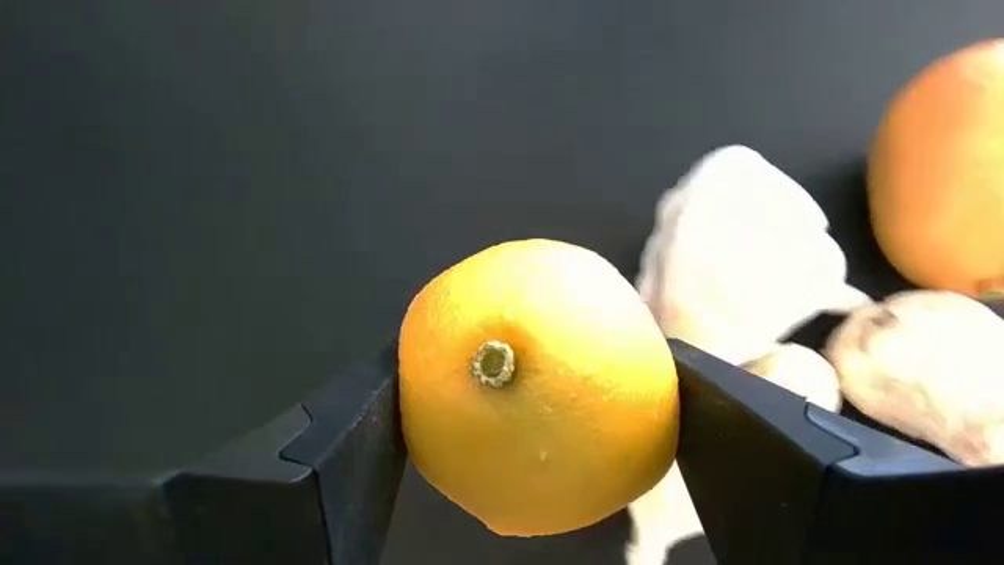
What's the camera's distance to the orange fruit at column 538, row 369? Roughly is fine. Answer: About 8 centimetres.
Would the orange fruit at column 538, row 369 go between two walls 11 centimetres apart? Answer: Yes.
